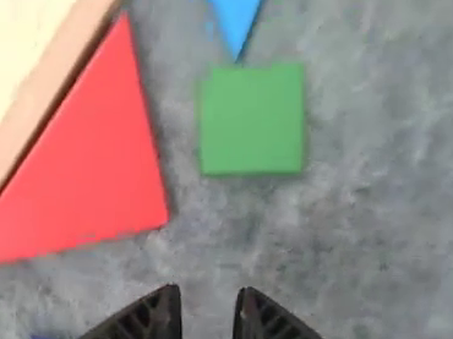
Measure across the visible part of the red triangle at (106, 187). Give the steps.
Real size ≈ 4.7 cm
Edge pixels: (37, 141), (160, 224)
Size in the image = √((160 − 37)² + (224 − 141)²) = 148 px
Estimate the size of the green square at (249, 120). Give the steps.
Real size ≈ 3.6 cm
Edge pixels: (249, 68), (251, 173)
Size in the image = √((251 − 249)² + (173 − 68)²) = 105 px
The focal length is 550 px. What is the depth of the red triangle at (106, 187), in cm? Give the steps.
Distance = focal length × real size / size in the image = 550 × 4.7 / 148 = 17.5 cm
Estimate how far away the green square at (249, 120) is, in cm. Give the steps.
Distance = focal length × real size / size in the image = 550 × 3.6 / 105 = 18.9 cm
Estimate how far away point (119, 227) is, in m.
0.180
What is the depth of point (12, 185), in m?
0.171
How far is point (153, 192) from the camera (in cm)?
18.2
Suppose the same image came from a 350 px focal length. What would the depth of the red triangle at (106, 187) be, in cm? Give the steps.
Distance = focal length × real size / size in the image = 350 × 4.7 / 148 = 11.1 cm
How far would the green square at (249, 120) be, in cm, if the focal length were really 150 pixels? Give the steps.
Distance = focal length × real size / size in the image = 150 × 3.6 / 105 = 5.1 cm
